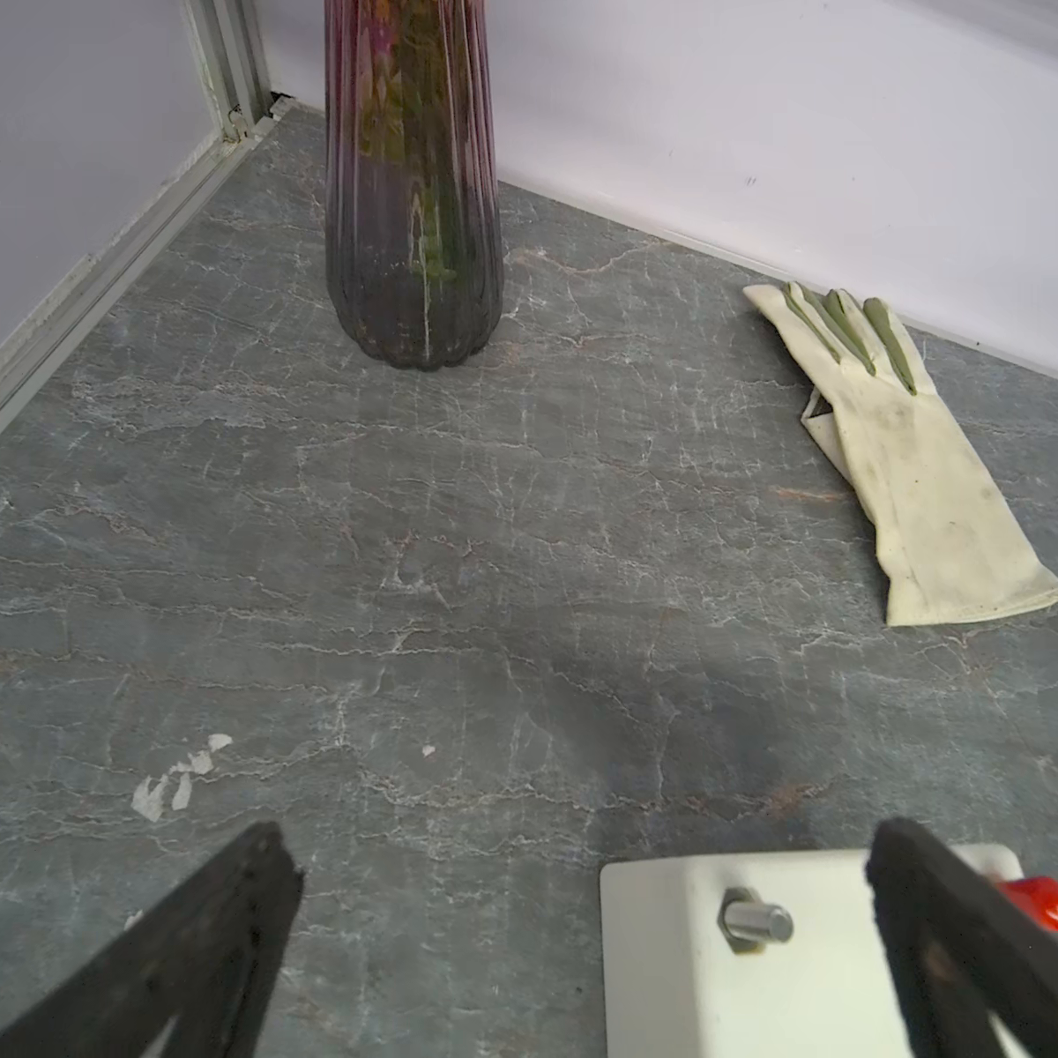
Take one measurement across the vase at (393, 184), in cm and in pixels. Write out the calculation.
Real size: about 8.2 cm
Edges: (328, 184), (496, 184)
Size in the image = 496 - 328 = 168 px
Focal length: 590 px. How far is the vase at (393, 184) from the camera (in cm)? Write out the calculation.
Distance from the camera = focal length * real size / size in the image = 590 * 8.2 / 168 = 28.8 cm
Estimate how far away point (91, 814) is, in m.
0.232
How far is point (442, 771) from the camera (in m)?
0.263
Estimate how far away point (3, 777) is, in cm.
23.2
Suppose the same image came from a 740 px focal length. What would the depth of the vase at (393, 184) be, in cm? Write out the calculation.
Distance from the camera = focal length * real size / size in the image = 740 * 8.2 / 168 = 36.1 cm
